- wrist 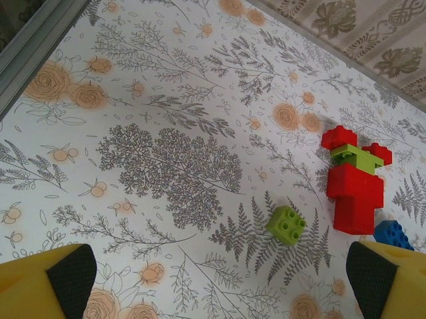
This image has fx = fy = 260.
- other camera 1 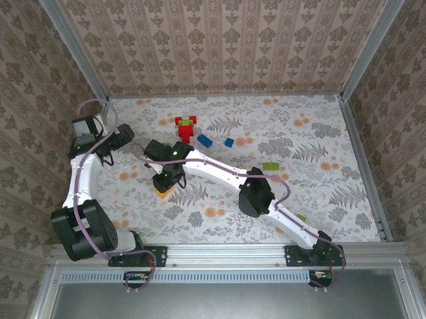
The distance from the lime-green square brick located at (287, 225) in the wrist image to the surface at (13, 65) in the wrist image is 0.320m.
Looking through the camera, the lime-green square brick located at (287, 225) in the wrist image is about 0.281m away.
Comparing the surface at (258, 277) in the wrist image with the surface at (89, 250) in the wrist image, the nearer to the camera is the surface at (89, 250) in the wrist image.
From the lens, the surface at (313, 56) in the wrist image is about 0.403m away.
